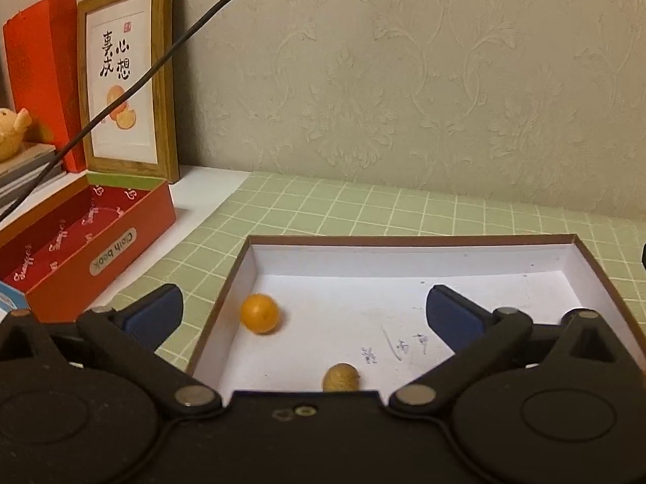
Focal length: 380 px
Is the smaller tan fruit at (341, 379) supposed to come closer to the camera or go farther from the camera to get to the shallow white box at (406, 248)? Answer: farther
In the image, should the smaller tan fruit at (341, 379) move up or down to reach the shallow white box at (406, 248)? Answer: up
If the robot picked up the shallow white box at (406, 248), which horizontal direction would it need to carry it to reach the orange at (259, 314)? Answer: left
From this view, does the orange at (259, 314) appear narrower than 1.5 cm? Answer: no
